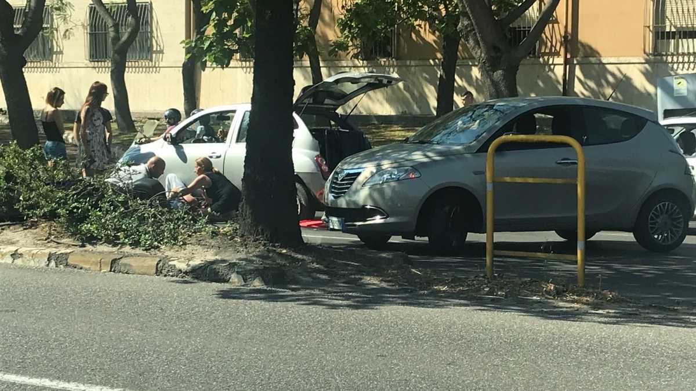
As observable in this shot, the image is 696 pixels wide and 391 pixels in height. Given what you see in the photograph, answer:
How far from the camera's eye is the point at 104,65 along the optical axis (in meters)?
31.6

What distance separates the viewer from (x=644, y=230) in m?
11.2

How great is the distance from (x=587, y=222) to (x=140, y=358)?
625cm

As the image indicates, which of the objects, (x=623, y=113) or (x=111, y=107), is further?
(x=111, y=107)

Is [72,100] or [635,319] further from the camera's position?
[72,100]

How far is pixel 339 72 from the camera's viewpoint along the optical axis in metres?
28.9

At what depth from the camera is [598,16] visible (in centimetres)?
2628

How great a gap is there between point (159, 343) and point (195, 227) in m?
3.69

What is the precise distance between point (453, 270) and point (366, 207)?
4.39 ft

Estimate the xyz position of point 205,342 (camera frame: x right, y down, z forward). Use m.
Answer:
(-1.01, 1.05, 6.82)

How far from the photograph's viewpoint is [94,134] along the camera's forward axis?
13648mm

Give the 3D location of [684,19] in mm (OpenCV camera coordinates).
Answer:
(8908, -4673, 25359)

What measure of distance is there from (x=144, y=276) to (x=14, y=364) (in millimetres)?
3248

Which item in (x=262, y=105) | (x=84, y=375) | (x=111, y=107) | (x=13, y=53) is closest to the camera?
(x=84, y=375)

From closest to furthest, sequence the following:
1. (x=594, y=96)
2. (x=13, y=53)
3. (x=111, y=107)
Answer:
(x=13, y=53) < (x=594, y=96) < (x=111, y=107)

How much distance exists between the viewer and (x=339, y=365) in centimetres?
623

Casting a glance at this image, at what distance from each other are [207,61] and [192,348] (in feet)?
64.2

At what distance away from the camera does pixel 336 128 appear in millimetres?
13617

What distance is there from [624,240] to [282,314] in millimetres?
6679

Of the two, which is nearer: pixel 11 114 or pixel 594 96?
pixel 11 114

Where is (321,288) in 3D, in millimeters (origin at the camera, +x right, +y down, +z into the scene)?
(-244, 865, 8859)

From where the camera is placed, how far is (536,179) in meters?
8.50

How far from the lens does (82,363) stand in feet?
20.4
